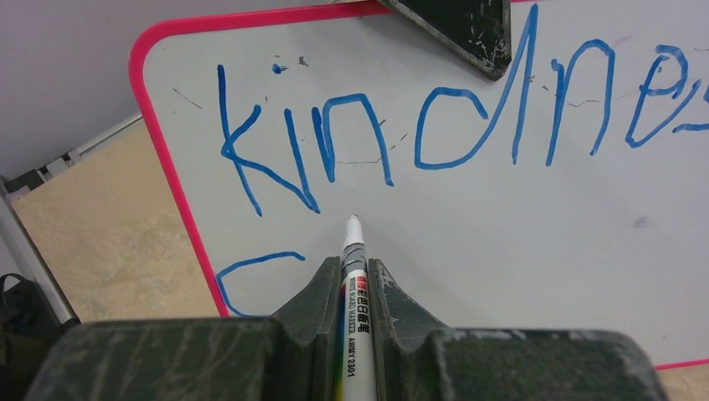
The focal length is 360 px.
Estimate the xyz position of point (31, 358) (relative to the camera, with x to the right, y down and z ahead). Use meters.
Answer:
(-0.279, 0.130, 0.304)

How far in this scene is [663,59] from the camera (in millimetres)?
171

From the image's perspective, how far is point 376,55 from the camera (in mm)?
158

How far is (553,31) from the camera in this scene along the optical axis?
6.31 inches

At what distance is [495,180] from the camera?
0.19 m

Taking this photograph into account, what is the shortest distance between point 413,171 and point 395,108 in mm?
35

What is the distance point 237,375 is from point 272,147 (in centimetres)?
15.2

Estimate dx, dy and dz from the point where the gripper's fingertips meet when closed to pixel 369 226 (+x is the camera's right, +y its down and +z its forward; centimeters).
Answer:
(0.6, -1.4, 5.4)

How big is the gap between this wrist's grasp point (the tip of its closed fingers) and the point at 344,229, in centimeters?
5.5

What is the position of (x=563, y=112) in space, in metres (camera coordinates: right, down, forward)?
(0.101, -0.046, 0.179)

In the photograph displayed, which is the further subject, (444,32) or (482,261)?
(482,261)

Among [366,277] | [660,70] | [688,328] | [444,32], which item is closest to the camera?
[366,277]

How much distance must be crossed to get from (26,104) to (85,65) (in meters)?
0.08

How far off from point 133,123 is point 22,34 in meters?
0.14

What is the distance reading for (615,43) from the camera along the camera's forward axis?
16.5 centimetres

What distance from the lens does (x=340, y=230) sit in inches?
7.91

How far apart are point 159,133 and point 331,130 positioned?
0.08m

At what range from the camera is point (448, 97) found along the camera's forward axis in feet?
0.56

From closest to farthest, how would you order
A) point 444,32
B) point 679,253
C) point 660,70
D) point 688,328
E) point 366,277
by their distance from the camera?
point 366,277 < point 444,32 < point 660,70 < point 679,253 < point 688,328

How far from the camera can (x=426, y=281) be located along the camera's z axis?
0.23 m

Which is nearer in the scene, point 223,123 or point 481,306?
point 223,123

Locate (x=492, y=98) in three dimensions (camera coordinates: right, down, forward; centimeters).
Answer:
(6.3, -5.1, 17.2)

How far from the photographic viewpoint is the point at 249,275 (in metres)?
0.21

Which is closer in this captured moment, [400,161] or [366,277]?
[366,277]

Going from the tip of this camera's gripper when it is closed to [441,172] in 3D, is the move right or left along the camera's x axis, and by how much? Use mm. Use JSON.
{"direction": "right", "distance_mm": 44}

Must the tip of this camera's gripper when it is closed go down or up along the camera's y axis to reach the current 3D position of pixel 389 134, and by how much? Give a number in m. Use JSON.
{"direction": "up", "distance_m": 0.061}

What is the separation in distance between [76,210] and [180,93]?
366mm
